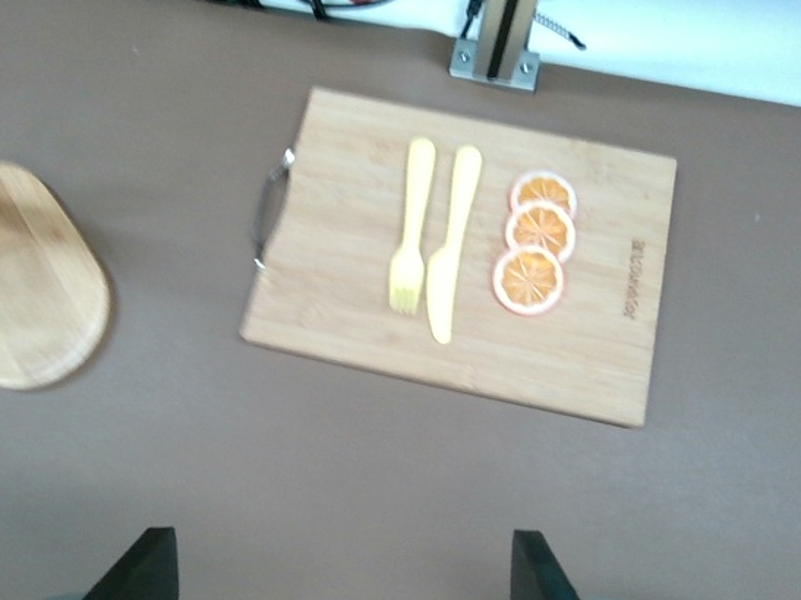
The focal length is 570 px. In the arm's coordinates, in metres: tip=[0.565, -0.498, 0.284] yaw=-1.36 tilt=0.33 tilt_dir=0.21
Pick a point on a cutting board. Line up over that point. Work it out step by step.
Cutting board: pixel (577, 359)
Where the gripper would land: (369, 515)
Gap right in the picture ≈ 0.170 m
Gap up in the picture ≈ 0.119 m
Picture right, in the arm's axes = (cos(yaw), sin(yaw)) = (cos(-1.36), sin(-1.36)) = (0.209, -0.978)
Picture up, in the arm's axes = (-sin(yaw), cos(yaw)) = (0.978, 0.209)
Move = gap right × picture right + gap up × picture up = 0.170 × (0.209, -0.978) + 0.119 × (0.978, 0.209) = (0.152, -0.141) m
Goal = tip + move = (0.565, -0.498) + (0.152, -0.141) = (0.717, -0.639) m
Length of the move = √(0.152² + (-0.141)²) = 0.207 m
Lined up before moving (within 0.02 m)? 0.207 ≥ 0.02, so no
